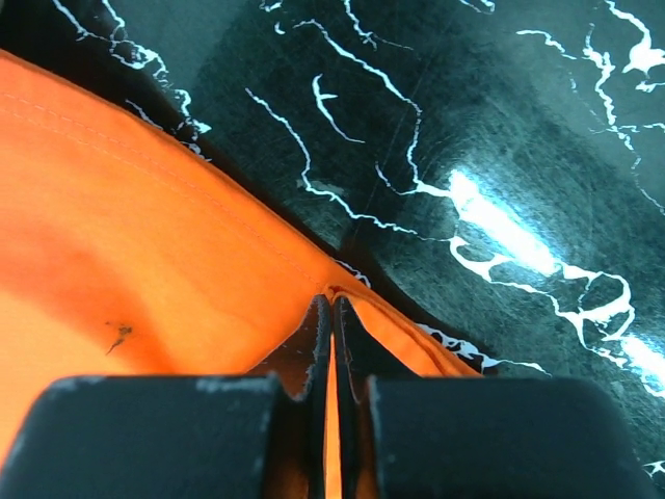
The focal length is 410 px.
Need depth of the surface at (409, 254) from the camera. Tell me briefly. In this image, the depth of the surface at (409, 254) is roughly 0.160m.
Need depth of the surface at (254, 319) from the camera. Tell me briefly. In this image, the depth of the surface at (254, 319) is roughly 0.184m.
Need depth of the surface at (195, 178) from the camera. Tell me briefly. In this image, the depth of the surface at (195, 178) is roughly 0.155m.
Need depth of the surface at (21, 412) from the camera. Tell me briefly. In this image, the depth of the surface at (21, 412) is roughly 0.228m.
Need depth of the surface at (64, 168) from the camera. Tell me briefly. In this image, the depth of the surface at (64, 168) is roughly 0.160m.
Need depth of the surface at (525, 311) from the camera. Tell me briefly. In this image, the depth of the surface at (525, 311) is roughly 0.162m.
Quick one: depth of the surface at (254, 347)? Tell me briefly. The estimated depth of the surface at (254, 347) from the camera is 0.192m.
